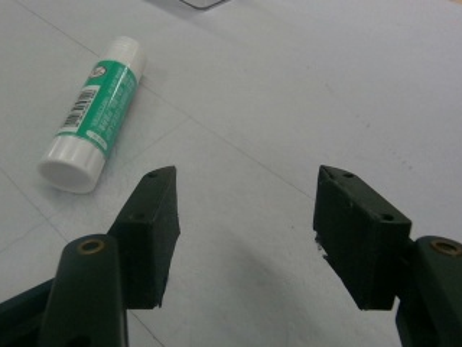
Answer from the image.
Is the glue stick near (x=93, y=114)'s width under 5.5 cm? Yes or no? Yes
